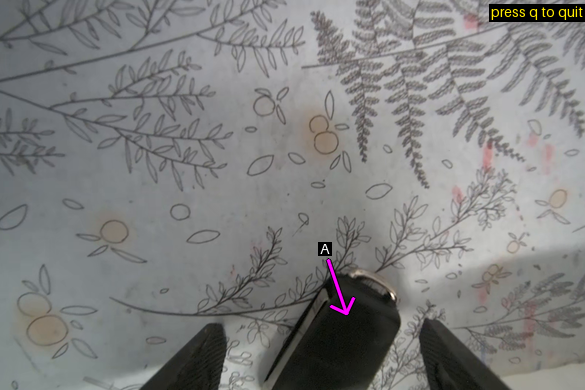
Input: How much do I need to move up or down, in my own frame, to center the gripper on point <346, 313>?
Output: 1.3 centimetres up.
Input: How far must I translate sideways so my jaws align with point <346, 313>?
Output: 1.0 centimetres to the right.
